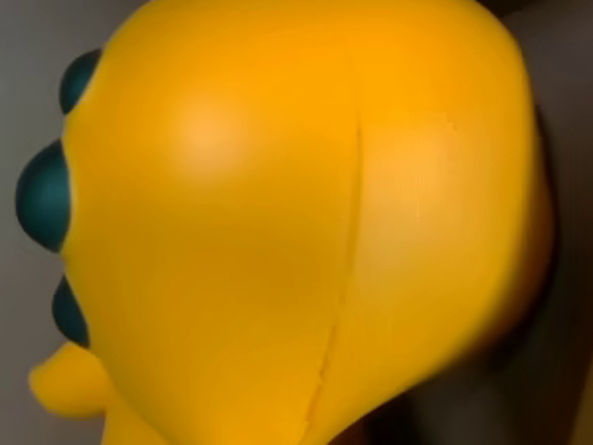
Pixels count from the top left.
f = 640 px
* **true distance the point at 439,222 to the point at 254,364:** 1.0 inches
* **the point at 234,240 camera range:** 2.8 inches
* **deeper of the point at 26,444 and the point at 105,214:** the point at 26,444
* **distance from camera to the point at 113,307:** 3.0 inches
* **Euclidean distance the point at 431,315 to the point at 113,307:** 1.5 inches
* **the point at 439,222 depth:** 2.9 inches
